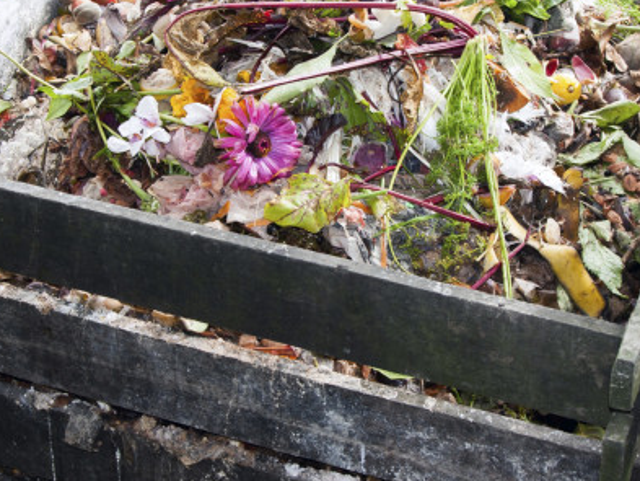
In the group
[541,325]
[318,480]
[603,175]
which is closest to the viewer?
[541,325]

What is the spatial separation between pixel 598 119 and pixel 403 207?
52 centimetres

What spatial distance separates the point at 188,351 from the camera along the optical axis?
2.09 meters

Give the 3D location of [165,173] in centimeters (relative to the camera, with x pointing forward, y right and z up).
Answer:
(252, -30, 13)

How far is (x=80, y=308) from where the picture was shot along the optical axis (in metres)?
2.17

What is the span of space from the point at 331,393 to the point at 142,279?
34 centimetres

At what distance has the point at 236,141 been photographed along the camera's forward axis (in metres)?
2.30

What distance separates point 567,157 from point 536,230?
0.78 feet

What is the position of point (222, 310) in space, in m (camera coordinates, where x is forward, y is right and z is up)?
(2.00, -0.15, -0.11)

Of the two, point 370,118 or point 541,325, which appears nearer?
point 541,325

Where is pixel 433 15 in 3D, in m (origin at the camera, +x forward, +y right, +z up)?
(2.44, 0.21, 0.42)

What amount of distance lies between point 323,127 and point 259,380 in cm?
59

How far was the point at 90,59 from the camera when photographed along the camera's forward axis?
2.65 m

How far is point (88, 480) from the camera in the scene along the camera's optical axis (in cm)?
226

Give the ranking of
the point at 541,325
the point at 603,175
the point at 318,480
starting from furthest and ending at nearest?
the point at 603,175, the point at 318,480, the point at 541,325

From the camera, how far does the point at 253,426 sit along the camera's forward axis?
2.10 metres

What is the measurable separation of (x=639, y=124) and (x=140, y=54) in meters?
1.03

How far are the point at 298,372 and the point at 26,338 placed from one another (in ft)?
1.60

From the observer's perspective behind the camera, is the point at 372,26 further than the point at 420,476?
Yes

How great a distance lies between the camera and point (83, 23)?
2966 mm

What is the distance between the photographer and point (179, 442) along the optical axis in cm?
217

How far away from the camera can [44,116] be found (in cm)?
271

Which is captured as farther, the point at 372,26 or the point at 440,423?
the point at 372,26
